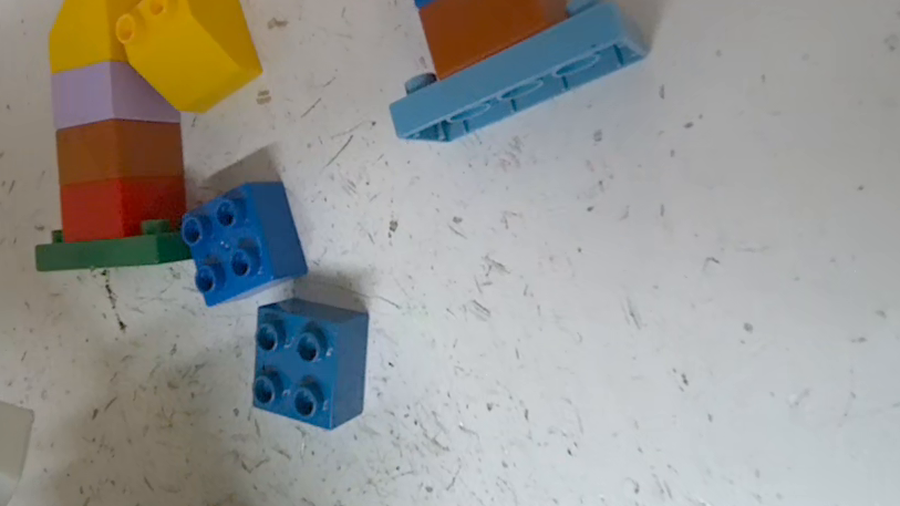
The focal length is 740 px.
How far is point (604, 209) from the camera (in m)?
0.209
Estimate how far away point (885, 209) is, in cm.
17.8
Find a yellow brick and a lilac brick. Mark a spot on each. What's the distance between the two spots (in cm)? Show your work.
Yellow brick: pixel (183, 32), depth ≈ 25.0 cm
Lilac brick: pixel (101, 92), depth ≈ 26.4 cm
Difference across the image ≈ 3.7 cm
Depth difference = 26.4 − 25.0 = 1.4 cm
Distance = √(difference across the image² + depth difference²) = √(3.7² + 1.4²) = 4.0 cm
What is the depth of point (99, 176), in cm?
26.4
